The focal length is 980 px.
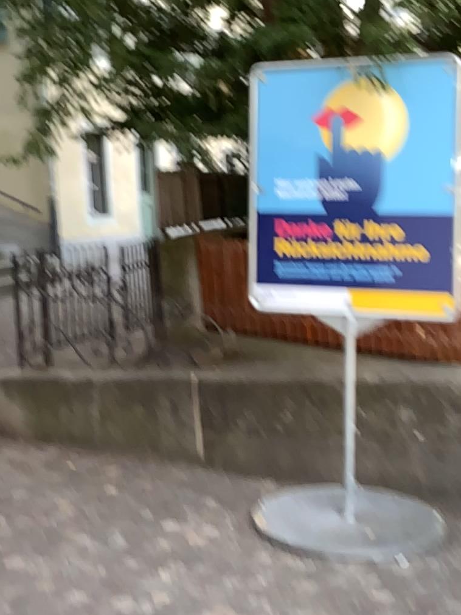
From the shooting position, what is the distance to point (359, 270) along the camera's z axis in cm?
478

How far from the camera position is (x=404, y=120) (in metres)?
4.64

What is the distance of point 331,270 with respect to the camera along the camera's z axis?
484 centimetres

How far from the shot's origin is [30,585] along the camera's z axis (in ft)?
14.0

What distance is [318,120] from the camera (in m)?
4.76

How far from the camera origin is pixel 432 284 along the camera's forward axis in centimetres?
473

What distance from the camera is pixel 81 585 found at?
425 centimetres

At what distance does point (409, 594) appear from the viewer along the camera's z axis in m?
4.18

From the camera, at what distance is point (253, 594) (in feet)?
13.7
